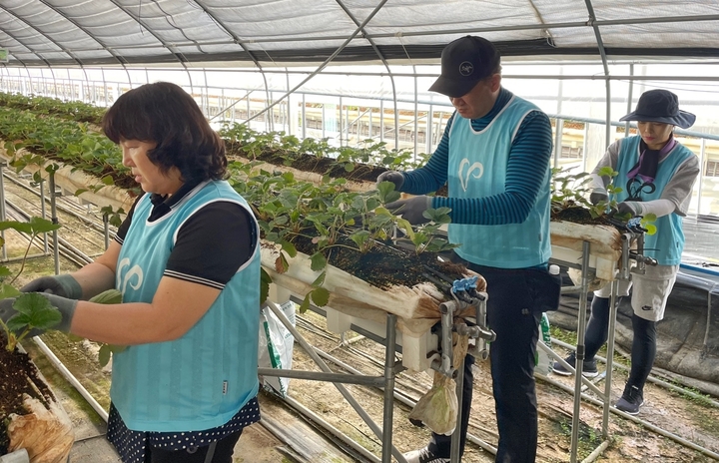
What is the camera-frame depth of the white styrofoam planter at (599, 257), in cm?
253.9
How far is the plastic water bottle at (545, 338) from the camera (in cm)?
309.8
